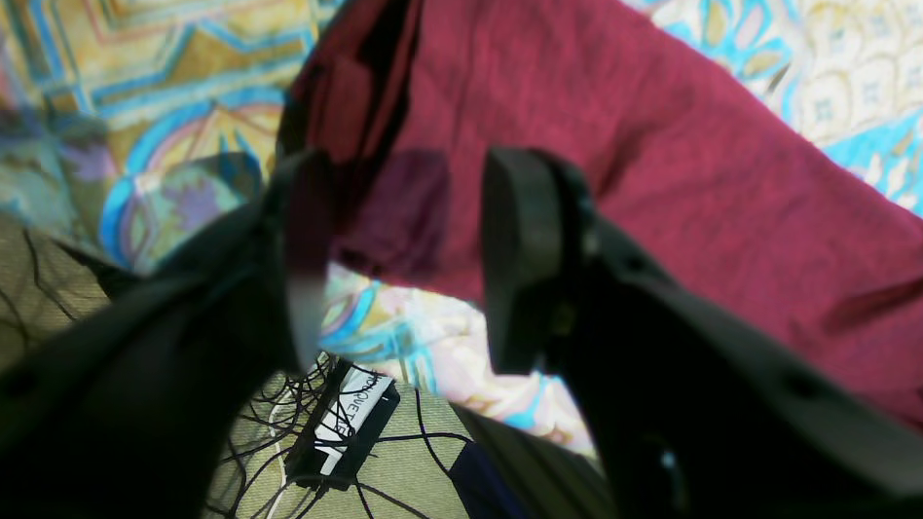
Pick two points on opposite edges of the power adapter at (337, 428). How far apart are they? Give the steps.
Actual size: about 13.1 cm
Opposite edges: (310, 416), (372, 445)
Size in the image = sqrt((372 - 310)^2 + (445 - 416)^2) = 68 px
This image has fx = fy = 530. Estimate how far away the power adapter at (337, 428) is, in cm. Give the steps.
Distance from the camera = focal length * actual size / size in the image = 530 * 13.1 / 68 = 102.1 cm
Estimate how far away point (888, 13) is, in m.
0.232
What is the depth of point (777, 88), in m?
0.219
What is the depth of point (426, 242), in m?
0.166
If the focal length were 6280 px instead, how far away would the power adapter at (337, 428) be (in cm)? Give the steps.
Distance from the camera = focal length * actual size / size in the image = 6280 * 13.1 / 68 = 1209.8 cm
